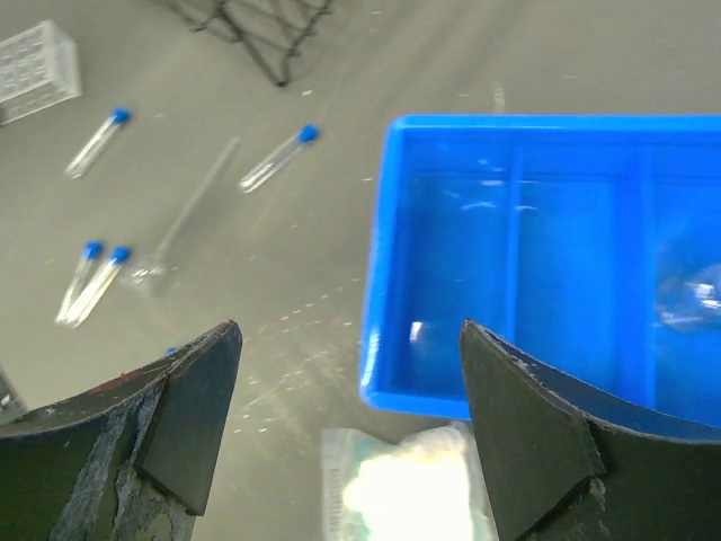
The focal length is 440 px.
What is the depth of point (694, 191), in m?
0.337
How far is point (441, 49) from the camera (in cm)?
41.2
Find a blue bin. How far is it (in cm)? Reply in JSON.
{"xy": [536, 228], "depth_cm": 35.4}
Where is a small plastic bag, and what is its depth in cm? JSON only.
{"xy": [417, 489], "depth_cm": 30.9}
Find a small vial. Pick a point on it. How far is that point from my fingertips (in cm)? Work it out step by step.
Where the fingertips would meet: at (349, 334), depth ≈ 14.9 cm
Small vial: at (98, 141), depth ≈ 46.3 cm
Forward = object depth - fingertip depth = 46.3 - 14.9 = 31.4 cm
Right of the fingertips ≈ -27.4 cm
Down from the fingertips ≈ -16.1 cm
Straight-line distance = √(forward² + right² + down²) = √(31.4² + (-27.4)² + (-16.1)²) = 44.7 cm
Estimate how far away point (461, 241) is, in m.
0.363
